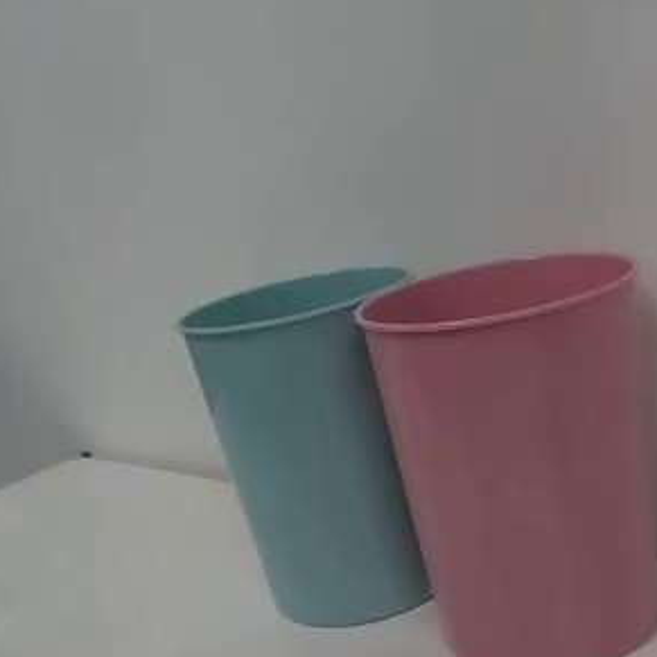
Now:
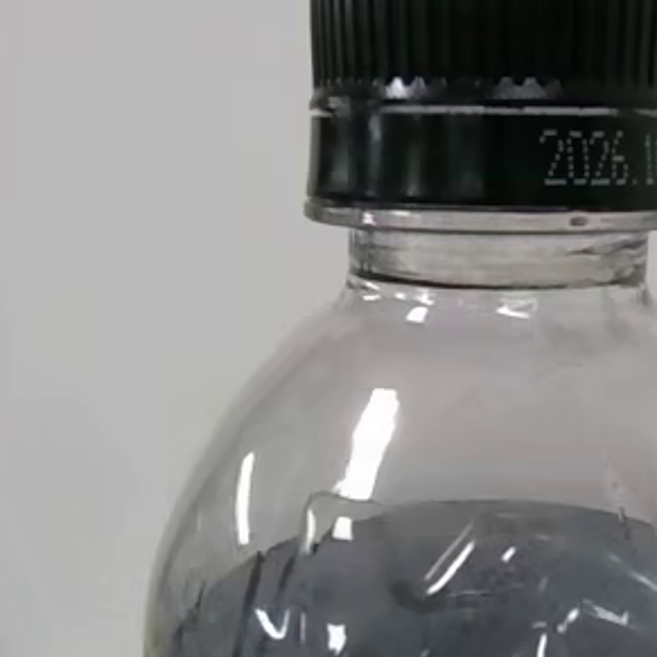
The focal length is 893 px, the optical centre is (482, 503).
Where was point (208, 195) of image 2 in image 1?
out of view
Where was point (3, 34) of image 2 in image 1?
out of view
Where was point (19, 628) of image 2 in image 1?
[71, 263]
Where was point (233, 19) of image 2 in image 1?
out of view
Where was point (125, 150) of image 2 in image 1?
out of view
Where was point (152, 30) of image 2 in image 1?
out of view
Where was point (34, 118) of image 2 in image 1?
out of view
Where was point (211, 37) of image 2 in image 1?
out of view
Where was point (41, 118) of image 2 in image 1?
out of view
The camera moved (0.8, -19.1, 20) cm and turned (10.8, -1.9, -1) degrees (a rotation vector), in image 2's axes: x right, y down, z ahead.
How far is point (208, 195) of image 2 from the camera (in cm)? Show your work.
In image 1: out of view, so can't triangulate
Depth ≈ 45.9 cm
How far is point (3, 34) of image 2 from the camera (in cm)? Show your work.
In image 1: out of view, so can't triangulate
Depth ≈ 51.8 cm
